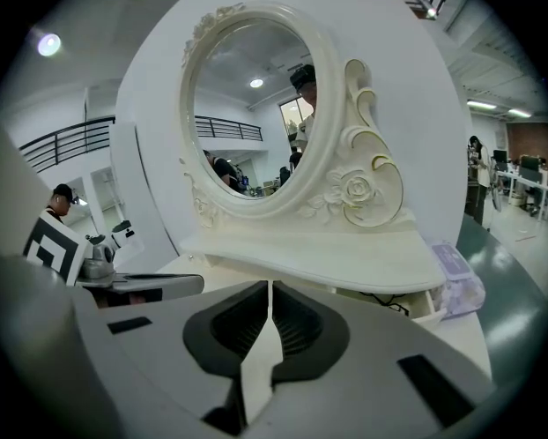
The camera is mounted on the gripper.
[request] Not the pixel distance, the real one: how far is the spot at x=209, y=268 from the spot at x=393, y=201 in cm? Answer in a sentence.
[reply] The distance separating the spot at x=209, y=268 and the spot at x=393, y=201 is roughly 54.5 centimetres.
[request] Which object lies further away from the lens, the spot at x=393, y=201 or the spot at x=178, y=127? Answer in a sentence.
[reply] Comparing the spot at x=178, y=127 and the spot at x=393, y=201, the more distant object is the spot at x=178, y=127.
[request] Which one is deeper in the image, the spot at x=326, y=126 or the spot at x=349, y=209? Answer in a sentence.
[reply] Of the spot at x=349, y=209 and the spot at x=326, y=126, the one sitting further away is the spot at x=349, y=209.
[request] What depth would a depth sensor at the camera report for the spot at x=209, y=268 in cm? Answer in a sentence.
[reply] The distance between the lens and the spot at x=209, y=268 is 43.1 centimetres.
[request] So how far is the spot at x=335, y=249 from the spot at x=326, y=126 in cm? Reply in plain English.
[reply] Straight-line distance, the spot at x=335, y=249 to the spot at x=326, y=126: 21.9 centimetres.
[request] What's the z-distance of the spot at x=240, y=113 from the camera in cm? Answer in a sentence.
[reply] The spot at x=240, y=113 sits 377.7 centimetres from the camera.
[request] Estimate how far from the lens the spot at x=335, y=249 is. Use cm. Answer in a sentence.
[reply] The z-distance from the camera to the spot at x=335, y=249 is 23.3 centimetres.
[request] Could you tell me how far apart the spot at x=349, y=209 and the spot at x=178, y=127 really are in cm? Answer in a sentence.
[reply] The spot at x=349, y=209 and the spot at x=178, y=127 sit about 60.2 centimetres from each other.
